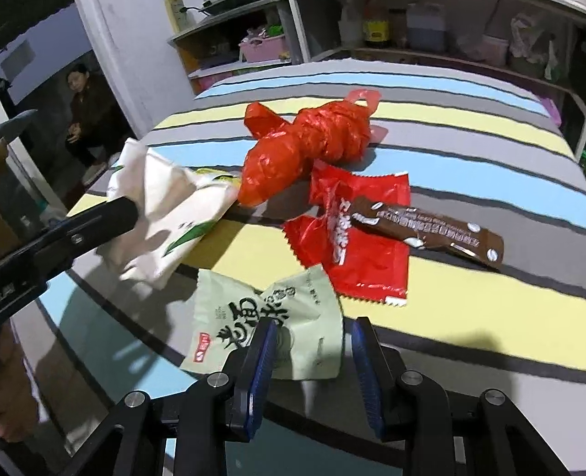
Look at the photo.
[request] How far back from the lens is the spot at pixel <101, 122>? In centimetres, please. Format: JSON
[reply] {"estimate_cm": 148.2}
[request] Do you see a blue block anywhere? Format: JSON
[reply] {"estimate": false}
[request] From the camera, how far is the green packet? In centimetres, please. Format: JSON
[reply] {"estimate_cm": 12.2}
